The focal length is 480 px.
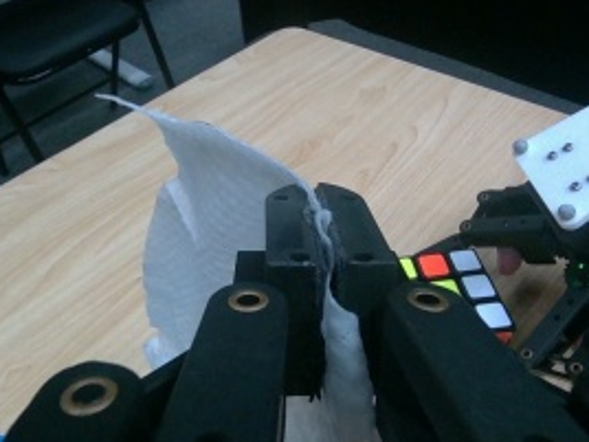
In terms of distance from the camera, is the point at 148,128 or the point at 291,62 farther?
the point at 291,62

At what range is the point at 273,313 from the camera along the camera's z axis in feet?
0.227

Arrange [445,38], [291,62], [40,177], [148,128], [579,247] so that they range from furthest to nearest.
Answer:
[445,38] → [291,62] → [148,128] → [40,177] → [579,247]

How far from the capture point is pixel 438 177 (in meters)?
0.415

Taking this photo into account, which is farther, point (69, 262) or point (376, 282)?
point (69, 262)

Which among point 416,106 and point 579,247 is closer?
point 579,247

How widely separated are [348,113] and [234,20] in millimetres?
1690

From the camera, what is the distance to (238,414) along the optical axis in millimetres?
52

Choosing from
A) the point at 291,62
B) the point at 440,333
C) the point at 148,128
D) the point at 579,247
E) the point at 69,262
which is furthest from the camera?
the point at 291,62

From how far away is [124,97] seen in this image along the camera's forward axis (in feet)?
5.173

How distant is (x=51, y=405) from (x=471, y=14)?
1046 mm

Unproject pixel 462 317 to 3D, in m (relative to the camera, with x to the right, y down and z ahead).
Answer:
(0.024, 0.014, 0.069)

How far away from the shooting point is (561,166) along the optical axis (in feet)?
0.707

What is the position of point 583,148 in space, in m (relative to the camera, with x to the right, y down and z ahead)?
(0.125, -0.032, 0.213)

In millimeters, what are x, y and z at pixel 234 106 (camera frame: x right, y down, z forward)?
(-65, -121, 502)

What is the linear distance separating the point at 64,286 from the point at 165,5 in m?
2.092

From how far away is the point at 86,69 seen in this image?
5.603ft

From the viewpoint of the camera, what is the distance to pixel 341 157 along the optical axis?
1.437 feet

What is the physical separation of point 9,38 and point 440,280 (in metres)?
1.121

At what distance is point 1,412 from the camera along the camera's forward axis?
0.924 feet

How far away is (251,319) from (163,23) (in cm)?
217.4

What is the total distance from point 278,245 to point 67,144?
1532mm

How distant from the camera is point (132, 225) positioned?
15.24 inches
